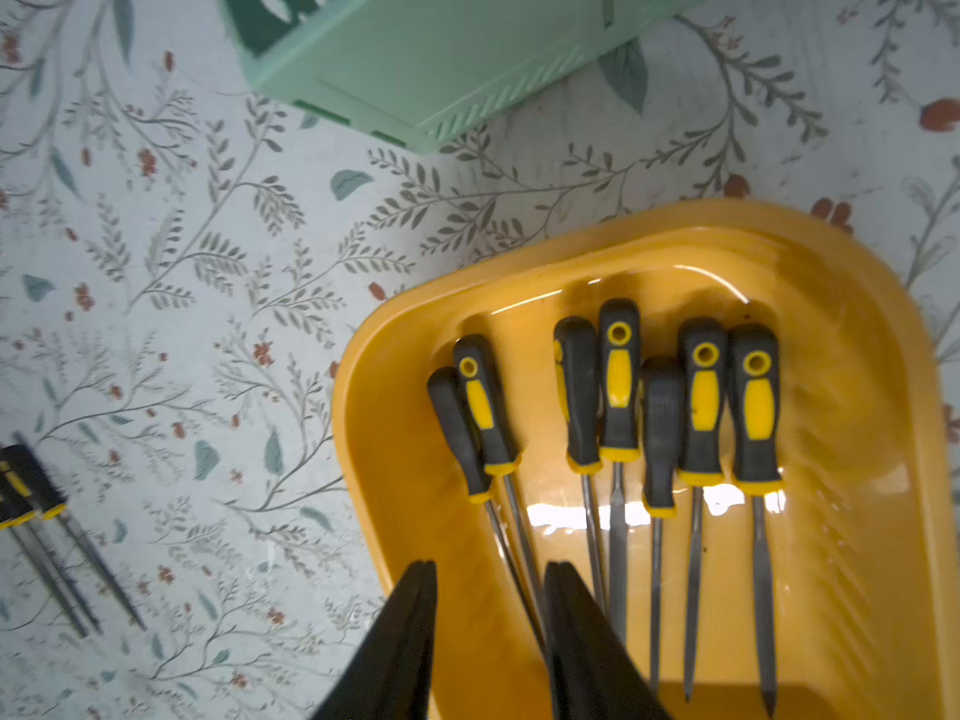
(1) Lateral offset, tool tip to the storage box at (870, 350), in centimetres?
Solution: 9.2 cm to the right
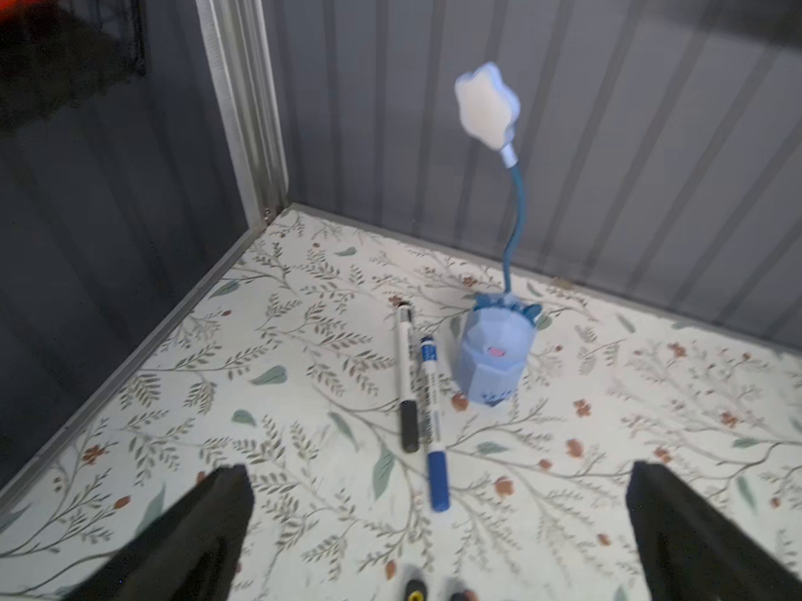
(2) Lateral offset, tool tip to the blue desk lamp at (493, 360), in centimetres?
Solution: 4.9 cm to the right
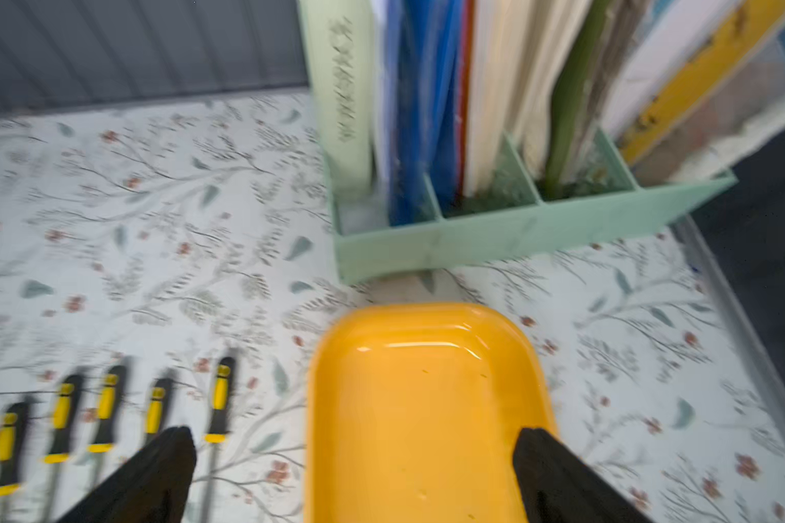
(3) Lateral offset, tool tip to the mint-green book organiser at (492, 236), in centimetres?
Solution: 11.4 cm to the right
